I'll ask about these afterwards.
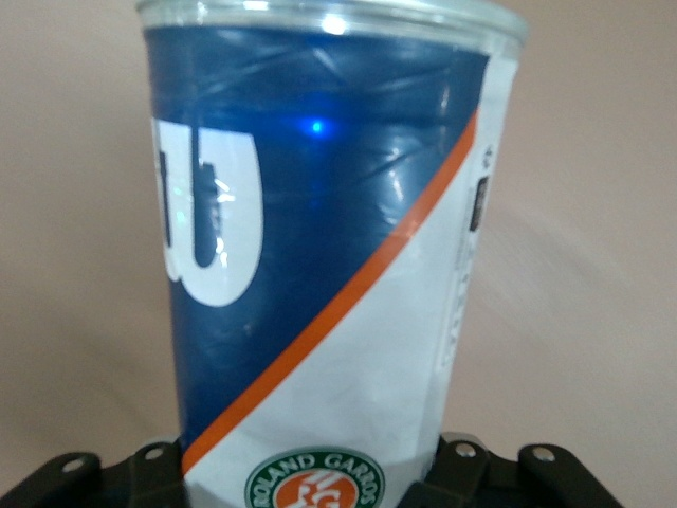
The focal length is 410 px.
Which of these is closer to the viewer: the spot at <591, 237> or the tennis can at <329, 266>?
The tennis can at <329, 266>.
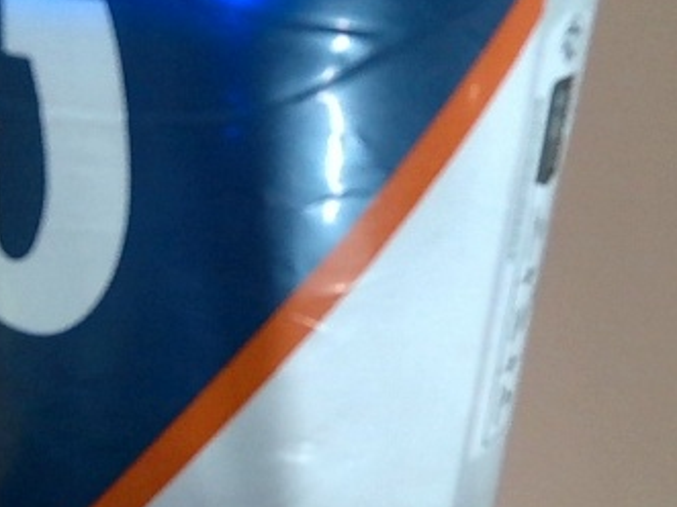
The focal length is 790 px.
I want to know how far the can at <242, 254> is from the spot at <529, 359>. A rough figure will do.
18 cm.
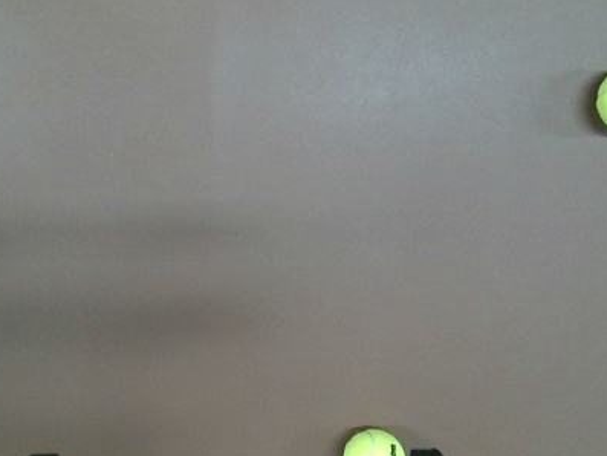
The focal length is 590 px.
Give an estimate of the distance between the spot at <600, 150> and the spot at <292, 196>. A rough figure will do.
32 cm.
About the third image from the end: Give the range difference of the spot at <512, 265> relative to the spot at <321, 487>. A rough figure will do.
14 cm.
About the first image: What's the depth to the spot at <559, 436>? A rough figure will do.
23 cm.
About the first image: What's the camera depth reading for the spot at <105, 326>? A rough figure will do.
26 cm.
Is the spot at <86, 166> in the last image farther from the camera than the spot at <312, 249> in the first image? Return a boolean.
True
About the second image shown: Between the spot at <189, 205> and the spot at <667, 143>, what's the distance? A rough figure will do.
21 cm.
